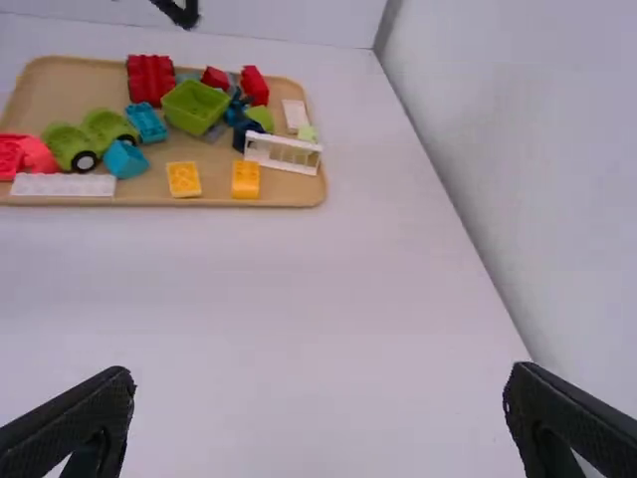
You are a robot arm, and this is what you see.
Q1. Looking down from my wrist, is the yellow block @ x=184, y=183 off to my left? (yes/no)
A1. yes

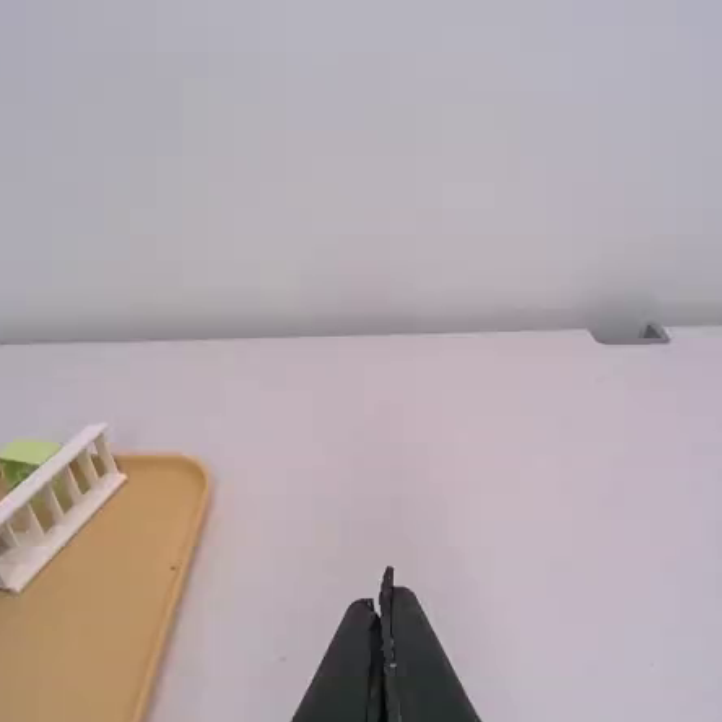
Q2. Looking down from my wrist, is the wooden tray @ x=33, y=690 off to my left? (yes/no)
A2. yes

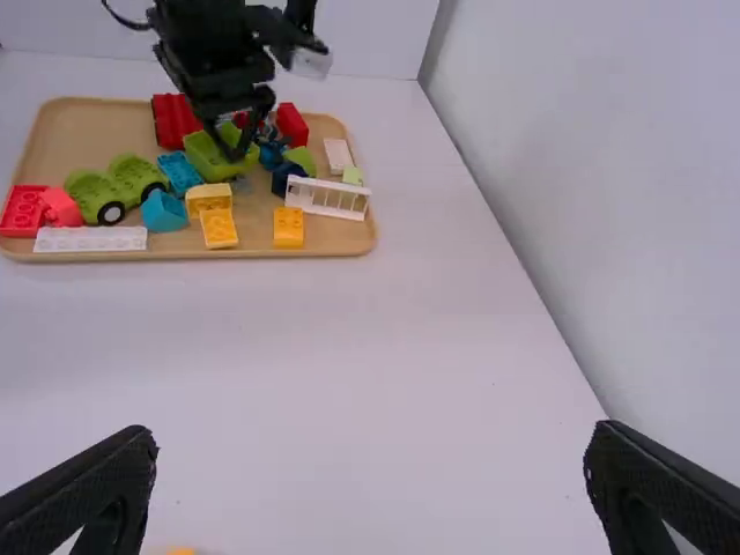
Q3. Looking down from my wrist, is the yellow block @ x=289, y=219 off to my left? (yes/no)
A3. yes

